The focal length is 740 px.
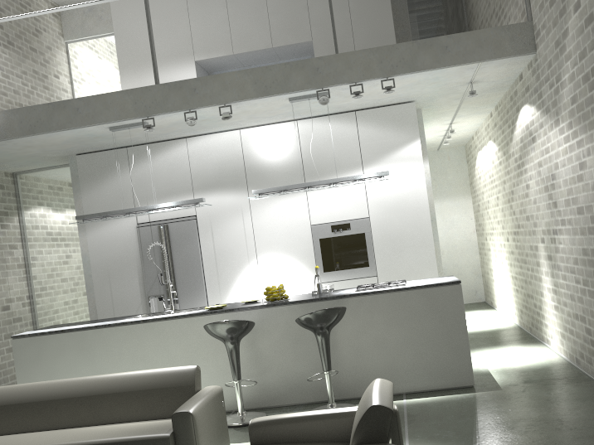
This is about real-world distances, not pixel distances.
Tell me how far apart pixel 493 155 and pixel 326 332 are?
5.38m

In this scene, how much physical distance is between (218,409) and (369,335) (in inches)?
80.6

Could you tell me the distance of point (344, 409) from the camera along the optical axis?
4002 millimetres

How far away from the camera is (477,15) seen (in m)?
10.4

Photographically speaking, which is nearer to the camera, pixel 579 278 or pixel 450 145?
pixel 579 278

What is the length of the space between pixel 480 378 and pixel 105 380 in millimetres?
3575

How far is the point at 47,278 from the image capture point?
988cm

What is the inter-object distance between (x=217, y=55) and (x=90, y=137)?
11.5ft

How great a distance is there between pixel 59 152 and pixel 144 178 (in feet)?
3.46

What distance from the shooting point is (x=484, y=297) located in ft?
46.0

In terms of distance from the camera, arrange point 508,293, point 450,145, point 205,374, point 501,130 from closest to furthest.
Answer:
point 205,374, point 501,130, point 508,293, point 450,145

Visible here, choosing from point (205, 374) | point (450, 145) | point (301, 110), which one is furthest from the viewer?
point (450, 145)

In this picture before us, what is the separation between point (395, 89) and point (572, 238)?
8.15 feet

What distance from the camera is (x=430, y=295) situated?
6.70m

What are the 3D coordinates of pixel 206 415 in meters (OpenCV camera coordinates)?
(-0.60, 1.28, 4.82)

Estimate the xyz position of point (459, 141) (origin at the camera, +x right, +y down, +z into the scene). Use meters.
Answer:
(2.90, -1.45, 13.25)

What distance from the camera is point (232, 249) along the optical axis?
8890mm

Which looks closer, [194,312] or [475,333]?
[194,312]

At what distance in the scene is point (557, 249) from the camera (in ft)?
23.5

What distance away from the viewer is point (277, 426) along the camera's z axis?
4004 millimetres

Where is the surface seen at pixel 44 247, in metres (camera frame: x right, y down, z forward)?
(-3.41, 0.34, 9.89)

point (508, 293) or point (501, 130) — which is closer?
point (501, 130)

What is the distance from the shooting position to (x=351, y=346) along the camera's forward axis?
6782 mm
